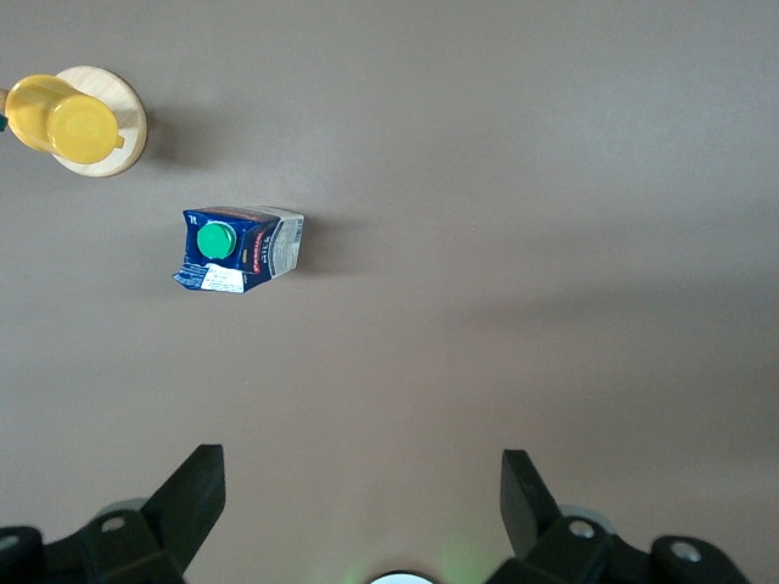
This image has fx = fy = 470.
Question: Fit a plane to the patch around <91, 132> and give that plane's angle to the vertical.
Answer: around 29°

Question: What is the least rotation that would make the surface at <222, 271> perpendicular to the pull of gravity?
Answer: around 15°

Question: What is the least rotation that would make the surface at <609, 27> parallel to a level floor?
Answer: around 0°

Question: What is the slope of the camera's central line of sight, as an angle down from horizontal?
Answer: around 79°

